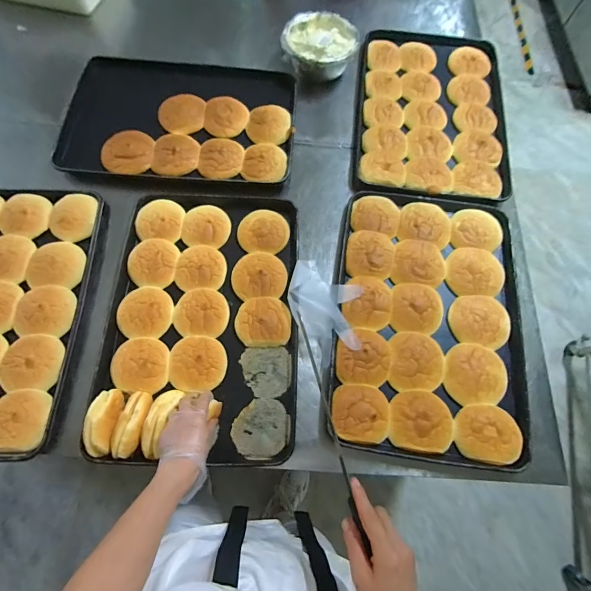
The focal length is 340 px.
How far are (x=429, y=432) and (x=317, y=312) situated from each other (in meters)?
0.32

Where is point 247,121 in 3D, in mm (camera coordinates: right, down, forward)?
(-125, -457, 900)

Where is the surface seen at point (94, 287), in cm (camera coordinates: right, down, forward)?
(-46.0, -1.9, 78.3)

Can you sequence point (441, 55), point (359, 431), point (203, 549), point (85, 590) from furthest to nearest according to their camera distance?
point (441, 55), point (359, 431), point (203, 549), point (85, 590)

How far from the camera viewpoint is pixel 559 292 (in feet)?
5.25

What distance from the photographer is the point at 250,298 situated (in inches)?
29.63

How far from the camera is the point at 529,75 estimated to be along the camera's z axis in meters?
1.98

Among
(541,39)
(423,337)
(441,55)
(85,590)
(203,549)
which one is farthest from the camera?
(541,39)

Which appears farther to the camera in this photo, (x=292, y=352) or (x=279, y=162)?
(x=279, y=162)

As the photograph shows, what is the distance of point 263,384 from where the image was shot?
0.70 m

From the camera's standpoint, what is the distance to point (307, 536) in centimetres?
60.4

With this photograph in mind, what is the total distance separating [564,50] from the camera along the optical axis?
194.2 cm

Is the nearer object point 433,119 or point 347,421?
point 347,421

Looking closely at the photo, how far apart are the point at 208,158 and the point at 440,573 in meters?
1.57

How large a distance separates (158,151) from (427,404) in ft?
2.73

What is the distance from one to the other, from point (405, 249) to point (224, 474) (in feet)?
3.71

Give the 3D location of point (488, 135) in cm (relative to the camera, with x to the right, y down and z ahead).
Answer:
(49.8, -41.3, 88.7)

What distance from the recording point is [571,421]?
141.2 cm

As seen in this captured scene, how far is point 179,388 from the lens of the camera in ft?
2.25

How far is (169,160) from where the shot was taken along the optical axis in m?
0.84

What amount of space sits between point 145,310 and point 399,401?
21.79 inches

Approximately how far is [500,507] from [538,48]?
2.49m

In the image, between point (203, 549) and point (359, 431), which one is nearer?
point (203, 549)
